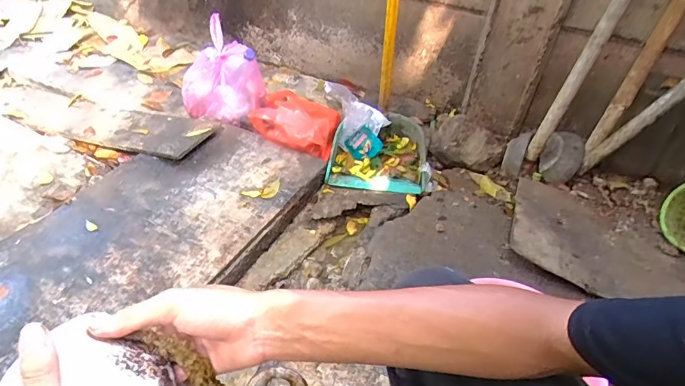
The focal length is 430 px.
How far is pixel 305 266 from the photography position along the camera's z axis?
1054 millimetres

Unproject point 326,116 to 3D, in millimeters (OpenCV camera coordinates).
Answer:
(-49, -231, 1304)

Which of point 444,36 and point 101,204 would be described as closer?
point 101,204

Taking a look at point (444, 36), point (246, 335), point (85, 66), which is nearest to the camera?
point (246, 335)

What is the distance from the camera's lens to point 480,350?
0.34 m

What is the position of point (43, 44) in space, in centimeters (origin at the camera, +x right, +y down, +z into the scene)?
(-119.4, -59.3, 172.1)

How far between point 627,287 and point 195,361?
100.3cm

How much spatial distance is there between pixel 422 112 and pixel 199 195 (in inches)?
33.61

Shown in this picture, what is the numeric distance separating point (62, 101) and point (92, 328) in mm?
1482

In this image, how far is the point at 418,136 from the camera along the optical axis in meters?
1.33

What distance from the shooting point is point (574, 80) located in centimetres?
114.5

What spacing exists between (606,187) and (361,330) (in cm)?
116.7

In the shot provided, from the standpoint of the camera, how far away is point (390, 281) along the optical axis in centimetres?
96.6

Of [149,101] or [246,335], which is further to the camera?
[149,101]

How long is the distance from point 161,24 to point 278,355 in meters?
1.85

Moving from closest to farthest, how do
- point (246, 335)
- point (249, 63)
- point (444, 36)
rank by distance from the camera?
point (246, 335) < point (249, 63) < point (444, 36)

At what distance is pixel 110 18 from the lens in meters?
1.88

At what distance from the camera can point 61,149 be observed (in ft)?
4.29

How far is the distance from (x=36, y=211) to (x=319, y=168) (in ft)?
2.43

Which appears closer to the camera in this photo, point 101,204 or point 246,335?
point 246,335

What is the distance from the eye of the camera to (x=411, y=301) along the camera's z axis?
0.35 m

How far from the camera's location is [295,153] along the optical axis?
1.25m

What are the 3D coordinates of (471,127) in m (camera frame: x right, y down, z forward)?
(0.394, -0.200, 1.319)
